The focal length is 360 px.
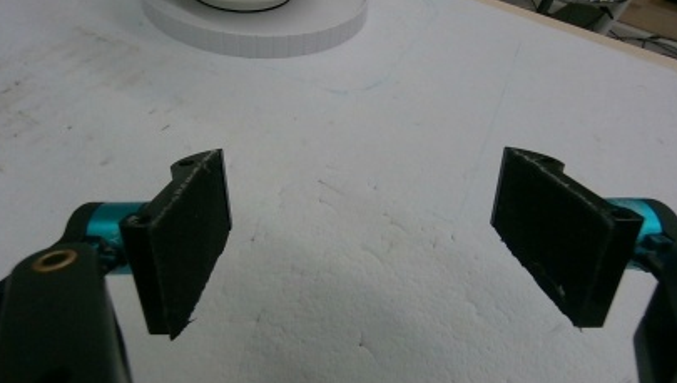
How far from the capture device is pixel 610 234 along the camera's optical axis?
72 millimetres

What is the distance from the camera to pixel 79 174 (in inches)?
6.10

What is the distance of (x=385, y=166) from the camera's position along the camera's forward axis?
0.606 feet

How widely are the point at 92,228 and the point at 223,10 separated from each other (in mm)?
202

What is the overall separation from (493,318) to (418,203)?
5.8 centimetres

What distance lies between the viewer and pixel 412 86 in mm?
232

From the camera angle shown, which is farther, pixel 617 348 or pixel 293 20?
pixel 293 20

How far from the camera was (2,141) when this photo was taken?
0.160m

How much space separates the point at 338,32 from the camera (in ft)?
0.810

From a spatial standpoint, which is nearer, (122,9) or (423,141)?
(423,141)

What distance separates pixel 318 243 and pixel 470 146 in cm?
10.7

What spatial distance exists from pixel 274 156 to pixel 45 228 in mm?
97

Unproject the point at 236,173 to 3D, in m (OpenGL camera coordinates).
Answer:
(-0.048, 0.009, -0.169)

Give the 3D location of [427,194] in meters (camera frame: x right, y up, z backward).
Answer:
(0.043, -0.002, -0.177)

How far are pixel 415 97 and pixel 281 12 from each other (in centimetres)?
10.8

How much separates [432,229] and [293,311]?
7.1cm

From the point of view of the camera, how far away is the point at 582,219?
0.257 ft

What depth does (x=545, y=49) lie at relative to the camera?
289mm

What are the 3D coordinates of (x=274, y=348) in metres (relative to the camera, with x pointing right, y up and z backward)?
(-0.022, -0.054, -0.124)

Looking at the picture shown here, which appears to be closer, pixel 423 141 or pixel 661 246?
pixel 661 246

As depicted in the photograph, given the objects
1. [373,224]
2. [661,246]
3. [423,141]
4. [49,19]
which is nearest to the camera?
[661,246]

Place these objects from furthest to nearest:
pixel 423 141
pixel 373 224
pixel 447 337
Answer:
1. pixel 423 141
2. pixel 373 224
3. pixel 447 337

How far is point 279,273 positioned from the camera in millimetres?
141
